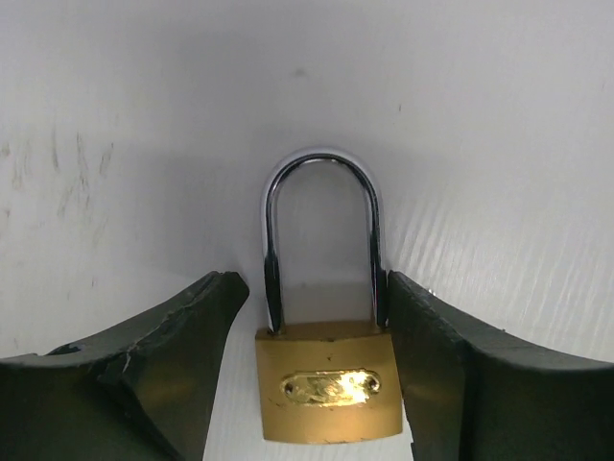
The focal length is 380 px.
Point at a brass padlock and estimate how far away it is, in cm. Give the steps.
Location: (327, 374)
Opposite edges: (310, 150), (334, 443)
Size in pixels = √((334 - 310)² + (443 - 150)²) = 294 px
Actual size ≈ 10.8 cm
Distance = focal length × actual size / size in pixels = 380 × 10.8 / 294 = 14.0 cm
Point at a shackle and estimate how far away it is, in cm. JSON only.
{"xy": [308, 156], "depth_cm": 14.1}
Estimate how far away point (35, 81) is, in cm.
13.8
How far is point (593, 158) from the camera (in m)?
0.14
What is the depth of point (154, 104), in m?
0.14
